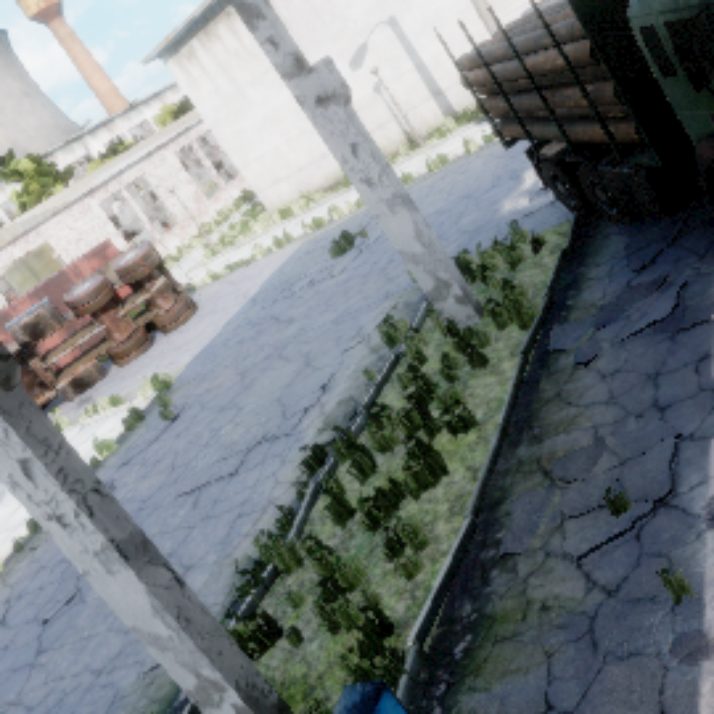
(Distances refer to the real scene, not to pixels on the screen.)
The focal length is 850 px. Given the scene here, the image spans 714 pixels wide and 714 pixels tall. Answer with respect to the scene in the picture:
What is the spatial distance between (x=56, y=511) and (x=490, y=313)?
287 inches

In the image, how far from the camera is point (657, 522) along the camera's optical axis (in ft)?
25.5

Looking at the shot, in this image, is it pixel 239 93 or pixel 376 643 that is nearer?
pixel 376 643

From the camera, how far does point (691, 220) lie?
39.4 feet

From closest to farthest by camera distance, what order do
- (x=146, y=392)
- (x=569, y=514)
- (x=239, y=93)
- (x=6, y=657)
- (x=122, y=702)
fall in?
(x=569, y=514), (x=122, y=702), (x=6, y=657), (x=146, y=392), (x=239, y=93)

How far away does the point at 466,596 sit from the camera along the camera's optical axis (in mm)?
8687

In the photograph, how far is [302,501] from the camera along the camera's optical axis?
12.4 m

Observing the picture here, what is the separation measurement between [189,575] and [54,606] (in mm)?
3302

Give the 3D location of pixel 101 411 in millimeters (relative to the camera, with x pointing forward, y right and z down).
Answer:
(23979, -6549, 1147)

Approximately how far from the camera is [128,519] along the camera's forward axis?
8122 millimetres

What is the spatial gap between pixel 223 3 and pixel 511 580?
2747 centimetres

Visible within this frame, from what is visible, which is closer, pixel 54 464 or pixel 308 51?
pixel 54 464

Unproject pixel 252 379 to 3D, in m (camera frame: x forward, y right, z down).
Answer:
(18.69, -2.10, 0.30)

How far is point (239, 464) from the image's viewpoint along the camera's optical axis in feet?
49.4

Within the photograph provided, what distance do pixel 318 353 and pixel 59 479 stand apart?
393 inches

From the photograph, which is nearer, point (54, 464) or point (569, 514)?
point (54, 464)

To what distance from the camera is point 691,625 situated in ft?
22.0

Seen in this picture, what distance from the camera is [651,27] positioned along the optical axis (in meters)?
8.87

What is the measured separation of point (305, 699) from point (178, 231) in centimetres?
3804

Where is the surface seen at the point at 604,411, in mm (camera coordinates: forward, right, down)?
(9617, 2826, 565)

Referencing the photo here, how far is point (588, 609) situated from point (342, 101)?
7988mm

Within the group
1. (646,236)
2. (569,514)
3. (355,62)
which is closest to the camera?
(569,514)

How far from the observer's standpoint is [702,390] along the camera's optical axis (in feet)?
28.8
